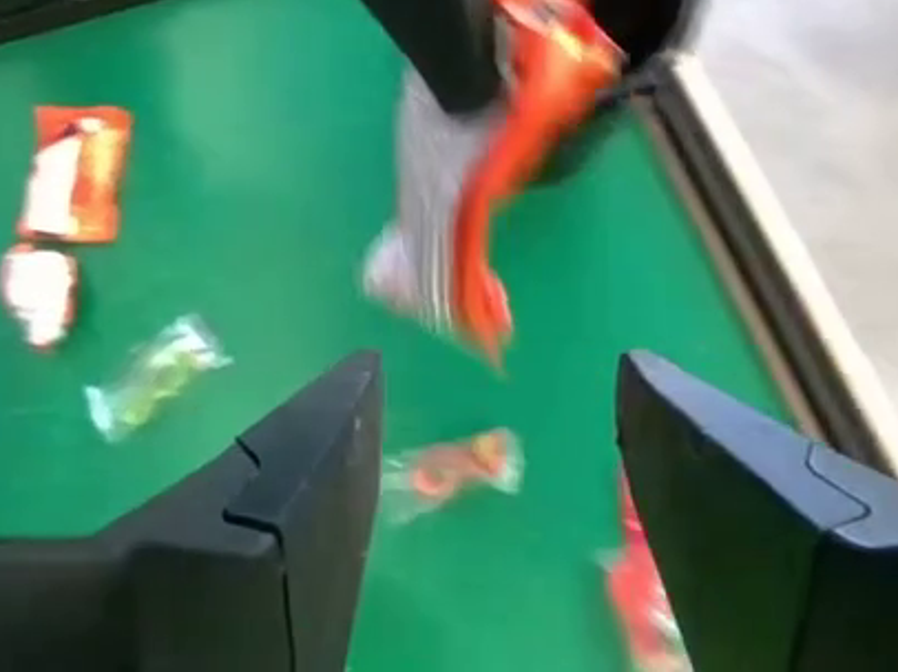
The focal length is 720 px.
remaining TCP advance to the red packet at (82, 144)? Roughly is fine. Spell it out.
Answer: thirty-three centimetres
Where is the red packet at (82, 144) left-right relative to the gripper fingers, and how far? Roughly is fine. Spell it out.
Answer: left by twenty-three centimetres
